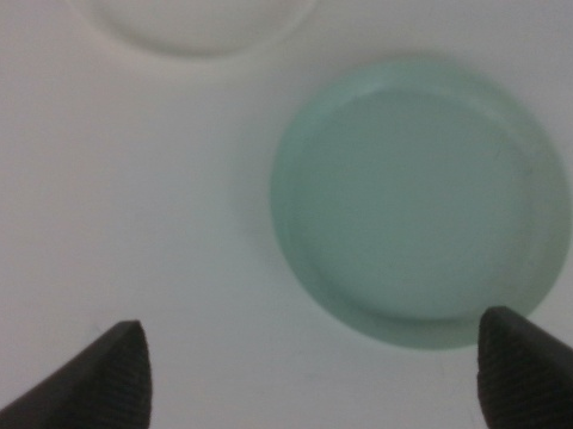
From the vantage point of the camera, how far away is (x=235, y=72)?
0.37m

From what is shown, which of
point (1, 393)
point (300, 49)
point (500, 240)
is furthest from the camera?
point (300, 49)

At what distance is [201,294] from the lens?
32.7 cm

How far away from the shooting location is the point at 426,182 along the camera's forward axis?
35.1 cm

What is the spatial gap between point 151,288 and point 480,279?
7.98 inches

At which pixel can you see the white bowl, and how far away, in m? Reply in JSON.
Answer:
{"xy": [199, 24], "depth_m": 0.376}

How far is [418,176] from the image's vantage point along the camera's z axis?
352 millimetres

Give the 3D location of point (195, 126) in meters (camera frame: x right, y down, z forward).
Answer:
(-0.060, -0.058, 0.357)

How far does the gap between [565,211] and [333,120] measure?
0.533 ft

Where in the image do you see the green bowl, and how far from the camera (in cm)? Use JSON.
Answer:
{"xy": [423, 215], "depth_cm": 34.5}

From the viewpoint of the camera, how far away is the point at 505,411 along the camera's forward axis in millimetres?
105

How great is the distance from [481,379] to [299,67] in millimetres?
292

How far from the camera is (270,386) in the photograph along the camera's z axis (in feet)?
1.03

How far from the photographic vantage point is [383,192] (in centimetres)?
34.8

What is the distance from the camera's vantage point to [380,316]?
32.9 centimetres

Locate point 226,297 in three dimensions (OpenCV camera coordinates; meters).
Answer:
(-0.036, 0.050, 0.327)

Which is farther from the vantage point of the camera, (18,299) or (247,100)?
(247,100)

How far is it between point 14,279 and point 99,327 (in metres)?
0.06

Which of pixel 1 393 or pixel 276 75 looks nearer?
pixel 1 393
